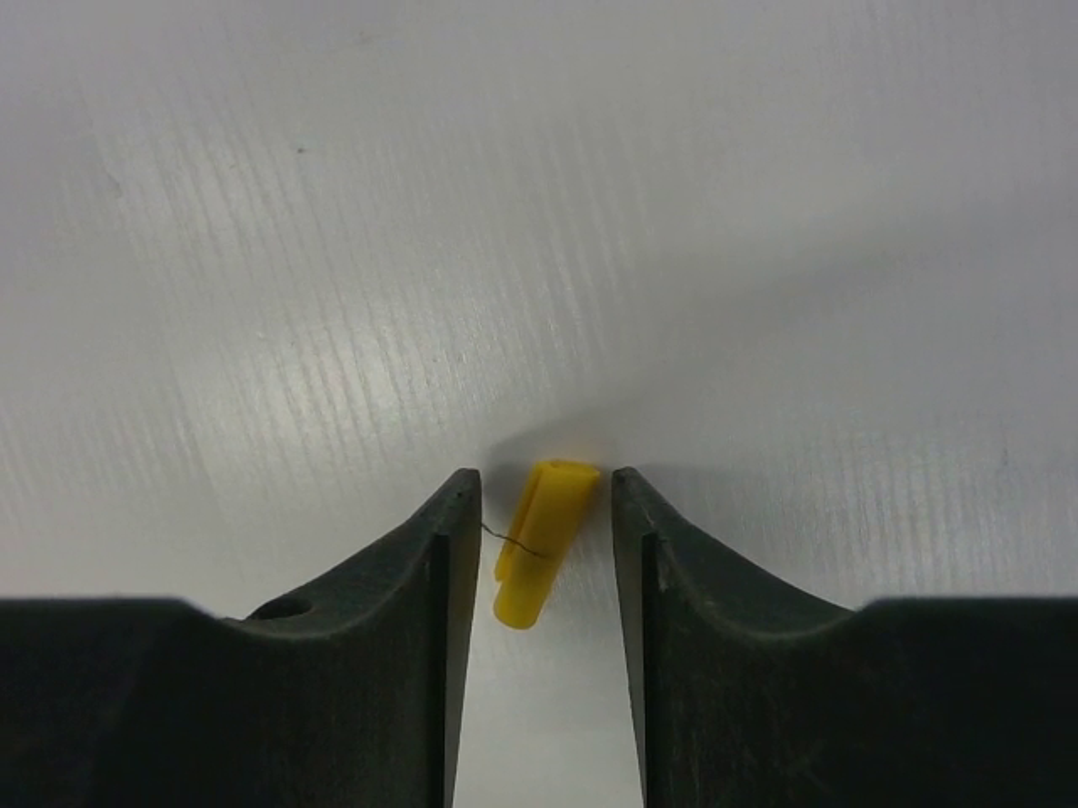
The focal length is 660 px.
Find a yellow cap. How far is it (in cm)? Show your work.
Pixel: (543, 542)
Edge pixels: (508, 529), (566, 552)
Apparent span = sqrt((566 - 508)^2 + (552 - 529)^2) = 62 px
Real span ≈ 1.4 cm
Distance from the camera = focal length * real span / apparent span = 660 * 1.4 / 62 = 14.9 cm
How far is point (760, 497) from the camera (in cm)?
14.8
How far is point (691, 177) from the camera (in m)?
0.136
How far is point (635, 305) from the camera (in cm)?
14.3
